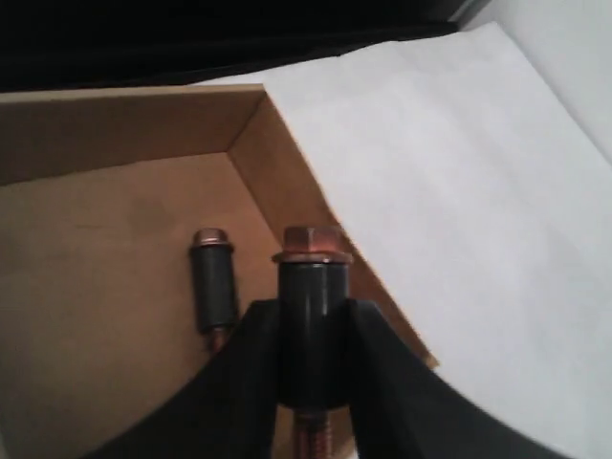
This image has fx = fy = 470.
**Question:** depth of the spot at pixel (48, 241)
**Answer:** Depth: 20.7 centimetres.

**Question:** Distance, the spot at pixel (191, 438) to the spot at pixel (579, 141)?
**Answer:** Approximately 70.5 centimetres.

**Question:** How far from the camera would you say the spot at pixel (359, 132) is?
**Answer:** Approximately 38.7 centimetres.

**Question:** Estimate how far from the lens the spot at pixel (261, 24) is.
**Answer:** 37.3 centimetres or so.

